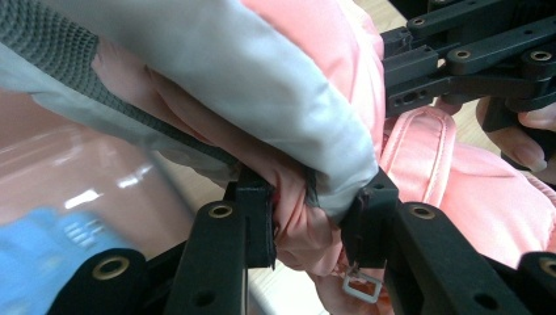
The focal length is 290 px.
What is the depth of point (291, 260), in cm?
11.3
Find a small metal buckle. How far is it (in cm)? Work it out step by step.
Position in the image: (354, 273)
Endpoints: (345, 276), (380, 291)
Size in the image = √((380 - 345)² + (291 - 276)²) = 38 px
Real size ≈ 1.1 cm
Depth = focal length × real size / size in the image = 290 × 1.1 / 38 = 8.4 cm
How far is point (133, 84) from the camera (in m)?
0.074
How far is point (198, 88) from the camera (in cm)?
6.0
